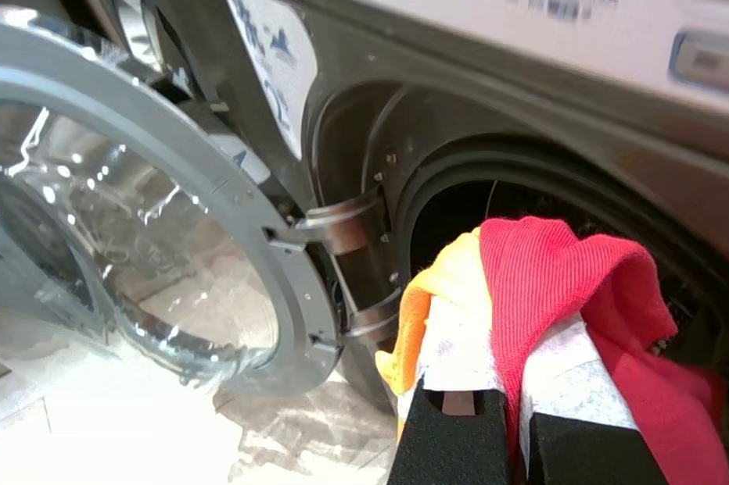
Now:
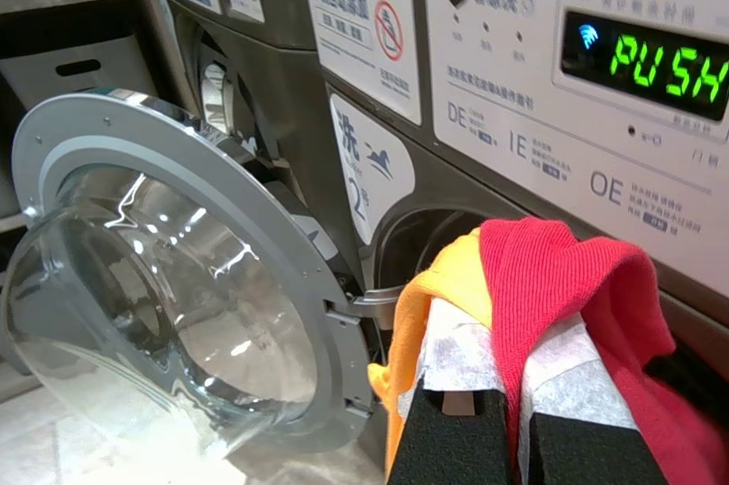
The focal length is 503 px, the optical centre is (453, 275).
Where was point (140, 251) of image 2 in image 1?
[52, 199]
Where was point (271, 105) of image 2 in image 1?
[181, 17]
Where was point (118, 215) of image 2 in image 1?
[21, 159]
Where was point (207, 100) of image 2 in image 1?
[130, 34]
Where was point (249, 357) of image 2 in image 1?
[197, 300]
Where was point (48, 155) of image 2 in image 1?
out of view
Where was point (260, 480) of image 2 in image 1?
[257, 431]
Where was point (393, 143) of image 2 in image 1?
[285, 15]
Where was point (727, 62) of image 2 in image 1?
out of view
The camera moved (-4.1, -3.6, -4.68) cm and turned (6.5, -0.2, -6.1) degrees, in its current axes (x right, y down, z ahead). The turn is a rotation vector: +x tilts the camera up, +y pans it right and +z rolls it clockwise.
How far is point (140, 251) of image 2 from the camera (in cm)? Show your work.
In image 1: (52, 199)
Lens distortion: small
Corrected for the turn = (52, 199) rotated by (-6.5, 0.2, 6.1) degrees = (68, 215)
Parallax in x = 68 - 140 = -72 px
Pixels from centre = 68 - 453 = -385 px
Depth = (focal length · move right - pixels from centre · move ahead) / parallax = (503 · (-4.1) - (-385) · (-4.68)) / (-72) = (-2062.3 - 1801.8) / (-72) = -3864.1 / (-72) = 53.7 cm
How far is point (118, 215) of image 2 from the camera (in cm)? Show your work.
In image 1: (21, 159)
Lens distortion: small
Corrected for the turn = (21, 159) rotated by (-6.5, 0.2, 6.1) degrees = (46, 174)
Parallax in x = 46 - 118 = -72 px
Pixels from centre = 46 - 453 = -407 px
Depth = (focal length · move right - pixels from centre · move ahead) / parallax = (503 · (-4.1) - (-407) · (-4.68)) / (-72) = (-2062.3 - 1904.76) / (-72) = -3967.06 / (-72) = 55.1 cm
